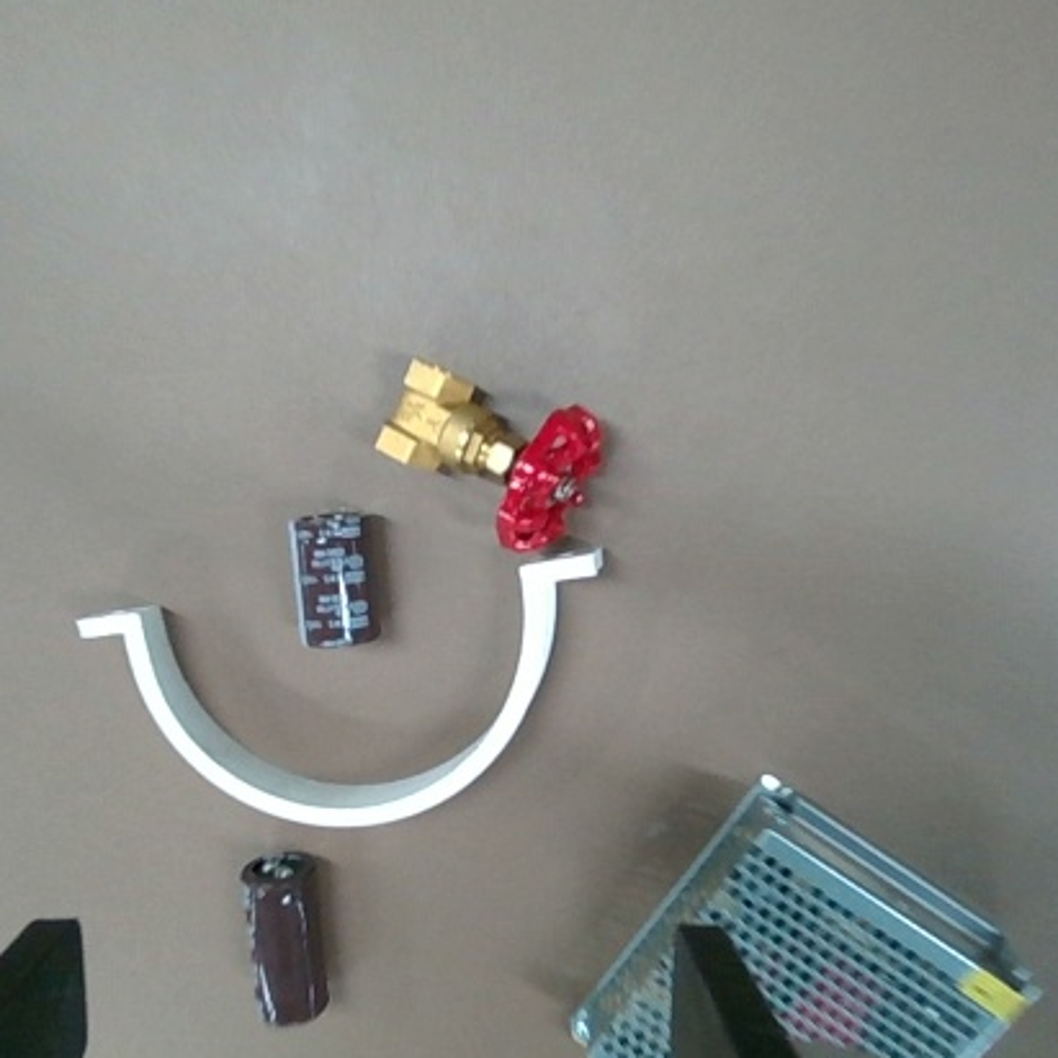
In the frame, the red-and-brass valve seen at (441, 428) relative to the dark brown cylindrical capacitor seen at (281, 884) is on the right.
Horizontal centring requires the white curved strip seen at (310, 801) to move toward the right.
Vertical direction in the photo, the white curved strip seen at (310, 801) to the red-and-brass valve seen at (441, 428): up.
